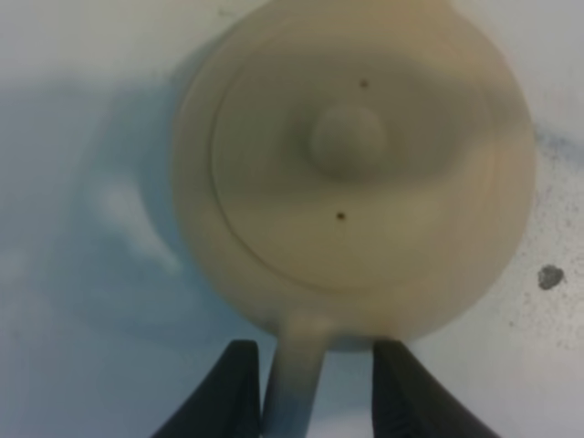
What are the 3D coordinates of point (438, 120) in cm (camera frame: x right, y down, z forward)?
(4.5, -2.9, 17.0)

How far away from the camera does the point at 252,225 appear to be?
0.172 meters

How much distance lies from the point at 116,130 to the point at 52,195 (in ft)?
0.101

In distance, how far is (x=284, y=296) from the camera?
17.4cm

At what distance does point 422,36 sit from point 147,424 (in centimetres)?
15.4

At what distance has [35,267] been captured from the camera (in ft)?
0.623

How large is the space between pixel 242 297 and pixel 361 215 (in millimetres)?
46

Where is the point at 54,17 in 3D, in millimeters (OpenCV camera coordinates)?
(-79, -66, 188)

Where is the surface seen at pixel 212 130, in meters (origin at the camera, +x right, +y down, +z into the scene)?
(-0.025, -0.027, 0.174)

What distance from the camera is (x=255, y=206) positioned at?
0.172 m

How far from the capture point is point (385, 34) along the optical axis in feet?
0.556

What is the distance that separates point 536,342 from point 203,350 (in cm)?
10.8

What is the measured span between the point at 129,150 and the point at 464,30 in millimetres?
115

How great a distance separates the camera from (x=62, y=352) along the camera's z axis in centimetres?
19.0

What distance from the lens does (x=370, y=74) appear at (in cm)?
16.8

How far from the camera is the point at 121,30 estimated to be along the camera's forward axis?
187 mm

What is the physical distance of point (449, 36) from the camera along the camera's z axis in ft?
0.567

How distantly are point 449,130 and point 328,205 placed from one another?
0.142 ft
